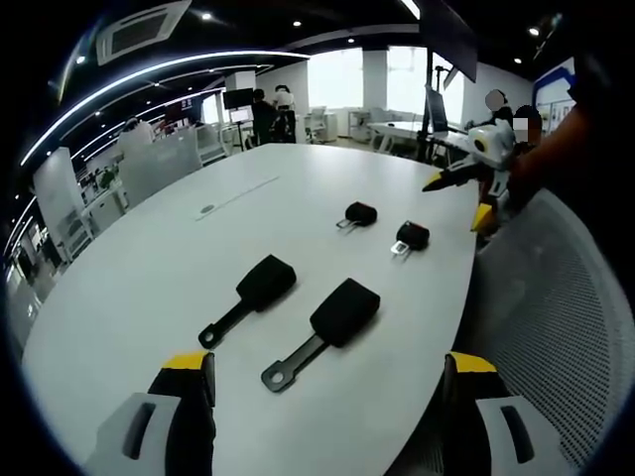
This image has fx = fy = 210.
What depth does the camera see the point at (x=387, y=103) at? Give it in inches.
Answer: 138.6 inches.
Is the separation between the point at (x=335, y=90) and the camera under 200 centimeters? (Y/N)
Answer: N.
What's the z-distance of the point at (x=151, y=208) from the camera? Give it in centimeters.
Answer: 55.7 centimeters.
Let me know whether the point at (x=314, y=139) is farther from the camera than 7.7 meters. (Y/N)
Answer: N.
